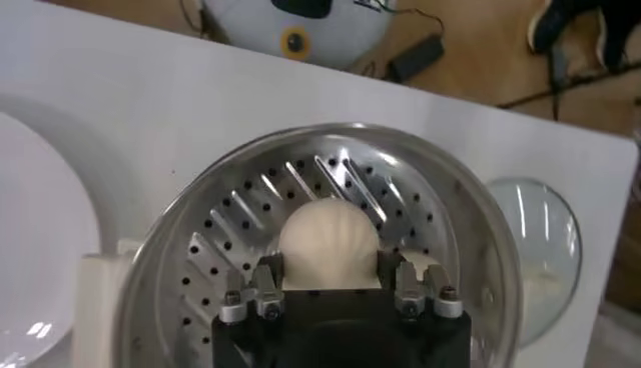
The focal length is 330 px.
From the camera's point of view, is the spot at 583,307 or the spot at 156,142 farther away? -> The spot at 583,307.
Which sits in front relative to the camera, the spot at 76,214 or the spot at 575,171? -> The spot at 76,214.
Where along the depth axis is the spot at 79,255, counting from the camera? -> Approximately 37.6 centimeters.
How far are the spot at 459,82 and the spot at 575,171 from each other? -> Approximately 83.0 centimeters.
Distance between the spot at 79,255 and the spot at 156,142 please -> Approximately 15.6 centimeters.
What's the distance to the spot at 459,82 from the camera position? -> Approximately 126.0 centimeters.
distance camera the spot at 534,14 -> Approximately 127.8 centimeters.
